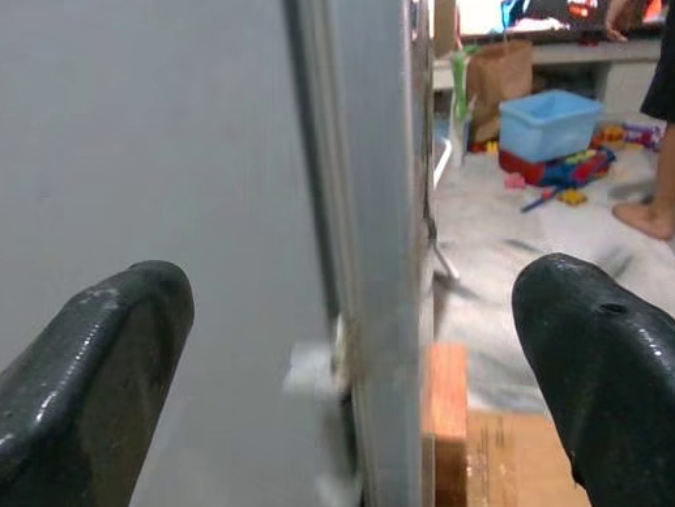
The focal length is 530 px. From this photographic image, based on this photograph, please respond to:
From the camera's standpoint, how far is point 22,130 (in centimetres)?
22.5

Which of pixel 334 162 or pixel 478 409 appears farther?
pixel 478 409

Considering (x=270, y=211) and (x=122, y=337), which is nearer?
(x=122, y=337)

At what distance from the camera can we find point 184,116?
0.682 ft

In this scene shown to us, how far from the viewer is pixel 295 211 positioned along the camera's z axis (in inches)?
8.76

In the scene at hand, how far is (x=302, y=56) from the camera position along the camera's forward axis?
0.612ft

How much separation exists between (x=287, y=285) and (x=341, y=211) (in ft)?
0.161

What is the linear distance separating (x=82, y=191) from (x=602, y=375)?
22.9cm

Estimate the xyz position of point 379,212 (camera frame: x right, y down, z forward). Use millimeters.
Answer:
(17, -17, 217)

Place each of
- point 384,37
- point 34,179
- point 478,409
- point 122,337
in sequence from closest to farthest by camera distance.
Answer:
point 122,337 < point 384,37 < point 34,179 < point 478,409

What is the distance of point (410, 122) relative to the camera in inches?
7.78

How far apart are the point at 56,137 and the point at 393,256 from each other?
0.155m

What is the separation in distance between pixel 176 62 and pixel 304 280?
0.106 metres

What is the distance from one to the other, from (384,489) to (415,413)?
3.09 inches

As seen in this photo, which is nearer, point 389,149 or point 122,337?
point 122,337

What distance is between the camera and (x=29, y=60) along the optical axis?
206 mm

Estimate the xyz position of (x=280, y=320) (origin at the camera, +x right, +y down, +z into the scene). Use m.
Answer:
(-0.028, 0.033, 0.259)

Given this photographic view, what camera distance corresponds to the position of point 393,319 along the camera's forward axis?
249 millimetres

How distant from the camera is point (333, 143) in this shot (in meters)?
0.203

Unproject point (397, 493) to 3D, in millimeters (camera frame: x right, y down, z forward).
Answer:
(38, 153, 335)

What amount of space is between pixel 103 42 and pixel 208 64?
4.2 cm

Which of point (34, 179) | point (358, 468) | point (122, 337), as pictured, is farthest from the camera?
point (358, 468)

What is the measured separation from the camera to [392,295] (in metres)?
0.241
